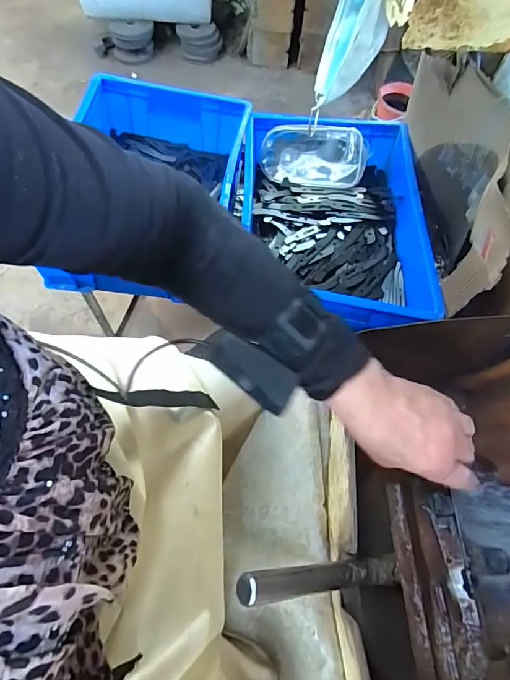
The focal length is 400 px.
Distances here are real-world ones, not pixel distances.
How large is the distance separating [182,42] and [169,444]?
2052 mm

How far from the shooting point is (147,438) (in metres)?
0.460

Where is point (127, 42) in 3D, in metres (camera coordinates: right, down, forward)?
(-0.606, -1.421, 1.770)

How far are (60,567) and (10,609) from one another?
2.9cm

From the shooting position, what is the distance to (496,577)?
0.492 meters

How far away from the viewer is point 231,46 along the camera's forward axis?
6.074 feet

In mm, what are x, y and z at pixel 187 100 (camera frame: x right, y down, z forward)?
(-129, -465, 730)

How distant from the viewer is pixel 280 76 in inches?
72.85

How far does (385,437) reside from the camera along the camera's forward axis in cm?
33.6

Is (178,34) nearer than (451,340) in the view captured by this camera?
No

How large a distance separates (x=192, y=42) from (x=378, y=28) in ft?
5.787

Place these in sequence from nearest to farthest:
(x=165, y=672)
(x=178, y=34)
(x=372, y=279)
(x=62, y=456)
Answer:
(x=62, y=456)
(x=165, y=672)
(x=372, y=279)
(x=178, y=34)

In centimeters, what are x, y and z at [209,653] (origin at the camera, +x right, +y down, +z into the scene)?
(-4.8, 32.8, 47.1)

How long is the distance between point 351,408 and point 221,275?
0.481 ft

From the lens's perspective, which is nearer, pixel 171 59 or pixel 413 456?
pixel 413 456

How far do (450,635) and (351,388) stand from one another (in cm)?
23.7

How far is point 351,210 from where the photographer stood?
71.4 cm

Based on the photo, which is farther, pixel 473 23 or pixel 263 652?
pixel 263 652

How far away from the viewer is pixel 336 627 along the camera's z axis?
43.5cm

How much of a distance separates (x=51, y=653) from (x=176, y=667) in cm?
27.9

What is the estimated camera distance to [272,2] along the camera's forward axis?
1.593 meters

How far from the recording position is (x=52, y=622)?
19.3 centimetres

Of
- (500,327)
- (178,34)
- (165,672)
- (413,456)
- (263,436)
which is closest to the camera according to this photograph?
(413,456)
